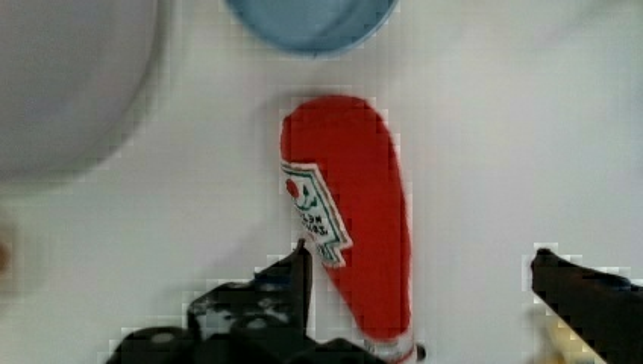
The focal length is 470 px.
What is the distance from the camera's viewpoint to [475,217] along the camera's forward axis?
0.29 meters

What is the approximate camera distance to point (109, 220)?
308 mm

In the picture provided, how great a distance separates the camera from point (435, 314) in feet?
0.94

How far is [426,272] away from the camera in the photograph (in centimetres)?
29.1

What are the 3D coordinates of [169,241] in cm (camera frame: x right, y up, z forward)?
(-10.3, -4.3, 30.5)

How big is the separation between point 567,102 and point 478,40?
68 mm

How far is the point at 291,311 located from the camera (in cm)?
11.0

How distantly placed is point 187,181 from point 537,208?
0.22m

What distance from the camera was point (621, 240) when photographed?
0.927 feet

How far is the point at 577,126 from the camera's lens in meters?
0.29

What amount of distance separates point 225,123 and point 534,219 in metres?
0.20

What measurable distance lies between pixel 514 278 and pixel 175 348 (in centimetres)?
24.3

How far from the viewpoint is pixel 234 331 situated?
98mm

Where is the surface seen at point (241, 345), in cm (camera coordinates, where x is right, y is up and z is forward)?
(-1.7, -3.4, 9.4)

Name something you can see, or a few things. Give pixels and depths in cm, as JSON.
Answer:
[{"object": "ketchup", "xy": [357, 220], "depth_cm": 27.5}]
